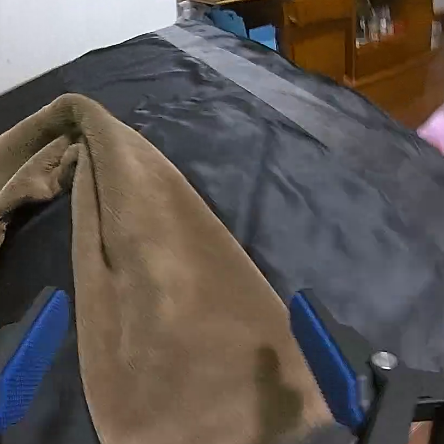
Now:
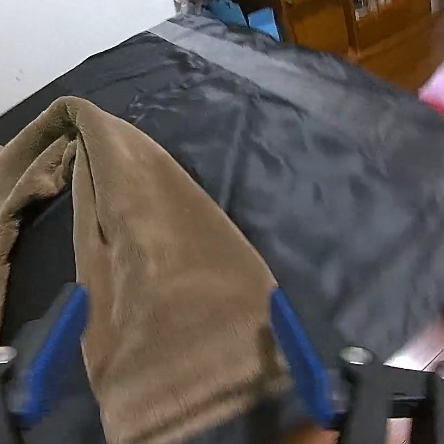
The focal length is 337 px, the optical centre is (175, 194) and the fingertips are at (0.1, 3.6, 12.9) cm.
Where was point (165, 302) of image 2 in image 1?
[180, 343]
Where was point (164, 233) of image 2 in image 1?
[178, 264]
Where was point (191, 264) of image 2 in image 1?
[207, 303]
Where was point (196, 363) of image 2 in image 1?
[214, 412]
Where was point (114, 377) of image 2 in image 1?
[124, 423]
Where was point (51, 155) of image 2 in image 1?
[49, 155]
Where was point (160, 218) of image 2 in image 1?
[173, 246]
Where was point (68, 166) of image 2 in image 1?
[67, 170]
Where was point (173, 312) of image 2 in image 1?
[189, 356]
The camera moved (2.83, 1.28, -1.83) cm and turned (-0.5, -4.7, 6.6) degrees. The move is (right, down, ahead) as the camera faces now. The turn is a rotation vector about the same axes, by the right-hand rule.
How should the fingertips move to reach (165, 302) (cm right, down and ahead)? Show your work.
Same point in image 1: (180, 343)
Lens distortion: significant, but it mostly cancels in the depth
With the camera's turn undone = (180, 343) rotated by (0.5, 4.7, -6.6) degrees = (225, 337)
Parallax in x = 225 - 165 = 60 px
Pixels from centre = 225 - 175 = 50 px
Depth = (focal length * move right - pixels from centre * move ahead) / parallax = (337 * 2.83 - 50 * (-1.83)) / 60 = (953.71 - (-91.5)) / 60 = 1045.21 / 60 = 17.4 cm
Right of the camera ~ -0.5 cm
Down from the camera ~ 5.8 cm
From the fingertips = (right, down, depth) - fingertips = (-0.5, 5.8, 17.4) - (0.1, 3.6, 12.9) = (-0.6, 2.2, 4.5) cm
Is that point where the fingertips would close? no
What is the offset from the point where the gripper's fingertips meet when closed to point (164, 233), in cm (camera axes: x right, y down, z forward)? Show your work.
Same point in image 1: (178, 264)
Lens distortion: small
With the camera's turn undone = (178, 264) rotated by (0.5, 4.7, -6.6) degrees = (214, 259)
Parallax in x = 214 - 164 = 50 px
Pixels from centre = 214 - 175 = 39 px
Depth = (focal length * move right - pixels from centre * move ahead) / parallax = (337 * 2.83 - 39 * (-1.83)) / 50 = (953.71 - (-71.37)) / 50 = 1025.08 / 50 = 20.5 cm
Right of the camera = (x - centre x) * depth / focal length = (164 - 175) * 20.5 / 337 = -0.7 cm
Down from the camera = (y - centre y) * depth / focal length = (233 - 194) * 20.5 / 337 = 2.4 cm
From the fingertips = (right, down, depth) - fingertips = (-0.7, 2.4, 20.5) - (0.1, 3.6, 12.9) = (-0.8, -1.2, 7.6) cm
Is that point where the fingertips would close? no
